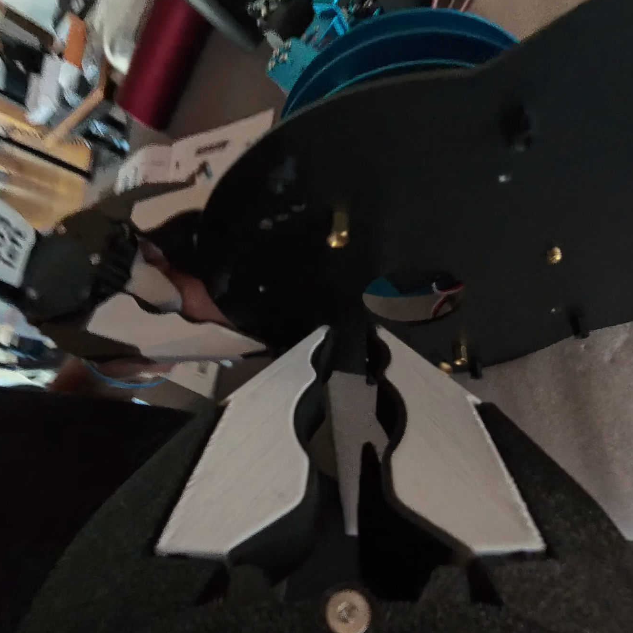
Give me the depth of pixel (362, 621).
From the viewpoint of this photo, pixel (362, 621) is 45 mm away.
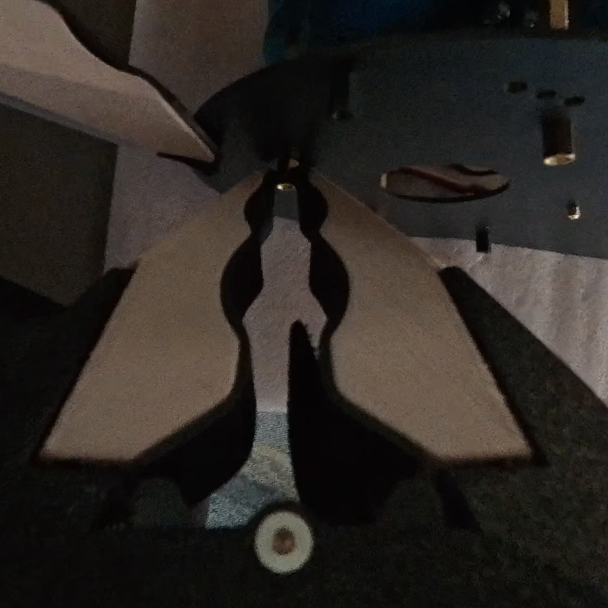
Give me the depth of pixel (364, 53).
From the viewpoint of this photo, pixel (364, 53) is 85 mm away.
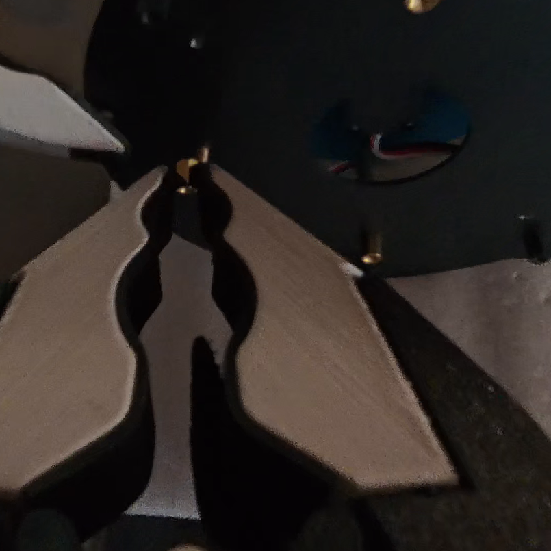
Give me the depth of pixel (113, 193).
From the viewpoint of this photo, pixel (113, 193) is 244 mm away.
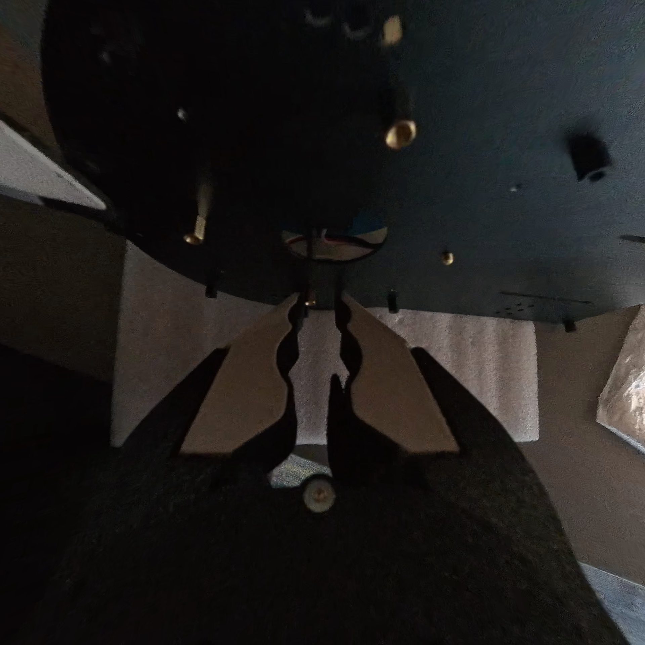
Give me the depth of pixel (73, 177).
From the viewpoint of this photo, pixel (73, 177) is 73 mm away.
